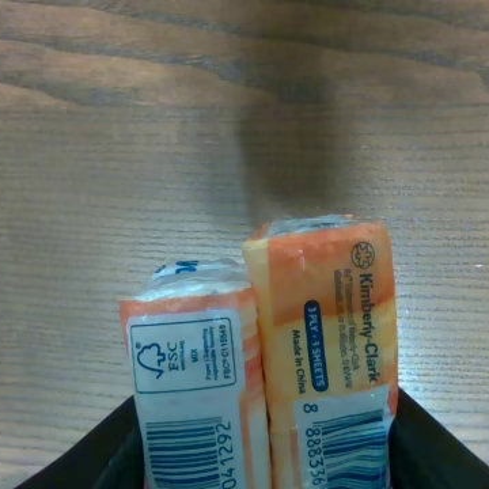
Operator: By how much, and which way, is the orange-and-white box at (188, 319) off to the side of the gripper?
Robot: 11 mm left to line up with the orange-and-white box at (188, 319).
